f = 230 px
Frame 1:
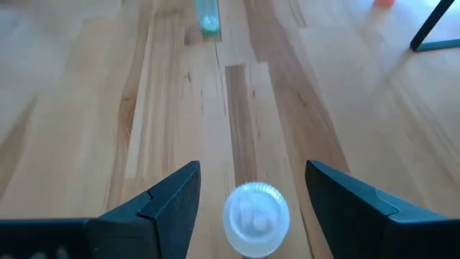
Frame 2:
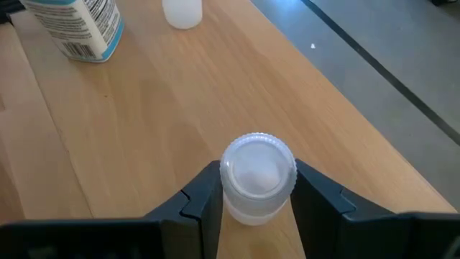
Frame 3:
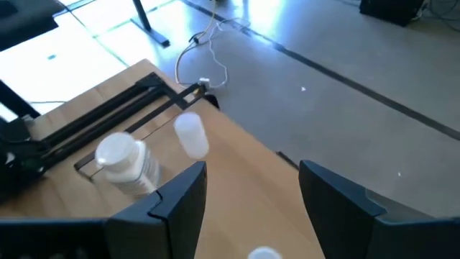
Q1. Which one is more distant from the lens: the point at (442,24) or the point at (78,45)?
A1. the point at (78,45)

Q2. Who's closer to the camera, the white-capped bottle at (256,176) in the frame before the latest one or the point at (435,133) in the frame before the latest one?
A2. the white-capped bottle at (256,176) in the frame before the latest one

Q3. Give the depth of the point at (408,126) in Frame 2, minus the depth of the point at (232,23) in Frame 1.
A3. 42.9 in

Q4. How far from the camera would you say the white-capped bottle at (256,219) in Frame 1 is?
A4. approximately 4.2 in

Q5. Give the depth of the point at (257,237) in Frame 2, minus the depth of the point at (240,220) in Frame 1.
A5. 1.3 in

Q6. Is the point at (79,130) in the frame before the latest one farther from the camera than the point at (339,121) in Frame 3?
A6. no

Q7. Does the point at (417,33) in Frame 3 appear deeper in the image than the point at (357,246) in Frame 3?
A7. yes

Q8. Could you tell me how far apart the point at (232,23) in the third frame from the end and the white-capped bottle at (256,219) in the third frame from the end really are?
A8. approximately 9.6 in

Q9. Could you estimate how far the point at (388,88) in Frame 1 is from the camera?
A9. approximately 8.5 in

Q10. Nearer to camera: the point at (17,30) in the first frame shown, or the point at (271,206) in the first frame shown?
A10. the point at (271,206) in the first frame shown

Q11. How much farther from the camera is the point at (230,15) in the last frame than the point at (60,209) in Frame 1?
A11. 91.6 in

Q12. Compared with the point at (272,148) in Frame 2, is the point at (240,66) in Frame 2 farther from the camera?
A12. yes

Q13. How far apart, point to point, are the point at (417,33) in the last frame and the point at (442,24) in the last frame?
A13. approximately 11.6 in

